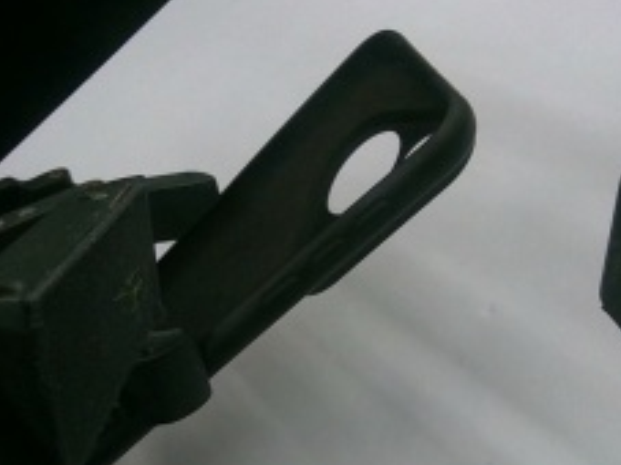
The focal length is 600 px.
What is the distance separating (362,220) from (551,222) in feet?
0.489

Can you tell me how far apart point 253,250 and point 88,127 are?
0.329m

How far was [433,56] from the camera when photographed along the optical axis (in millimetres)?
344

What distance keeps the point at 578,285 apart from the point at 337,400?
109 millimetres

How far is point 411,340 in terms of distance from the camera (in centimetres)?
25.2

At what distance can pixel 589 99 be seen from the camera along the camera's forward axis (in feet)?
0.915

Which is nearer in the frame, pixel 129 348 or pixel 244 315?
pixel 129 348

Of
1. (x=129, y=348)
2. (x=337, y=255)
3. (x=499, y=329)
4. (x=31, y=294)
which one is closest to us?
(x=31, y=294)

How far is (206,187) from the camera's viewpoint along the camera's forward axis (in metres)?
0.215

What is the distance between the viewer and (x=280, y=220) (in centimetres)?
18.9

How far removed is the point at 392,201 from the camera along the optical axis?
0.134 m

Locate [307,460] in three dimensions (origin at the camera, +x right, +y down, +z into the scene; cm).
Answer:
(-0.1, 9.3, 24.4)

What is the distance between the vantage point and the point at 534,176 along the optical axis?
0.270 metres

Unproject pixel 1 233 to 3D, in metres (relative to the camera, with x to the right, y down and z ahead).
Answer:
(-0.099, 0.000, 0.195)

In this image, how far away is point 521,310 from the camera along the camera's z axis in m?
0.238

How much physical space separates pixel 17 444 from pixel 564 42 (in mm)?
314

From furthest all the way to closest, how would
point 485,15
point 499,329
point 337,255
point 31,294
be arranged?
point 485,15
point 499,329
point 337,255
point 31,294

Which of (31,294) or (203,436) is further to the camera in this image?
(203,436)

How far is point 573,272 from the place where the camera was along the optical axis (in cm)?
23.7

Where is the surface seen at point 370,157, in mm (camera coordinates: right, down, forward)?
(33, -41, 319)

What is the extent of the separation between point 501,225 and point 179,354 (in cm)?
17.0

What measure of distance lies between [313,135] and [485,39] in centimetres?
18.7

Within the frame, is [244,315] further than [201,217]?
No
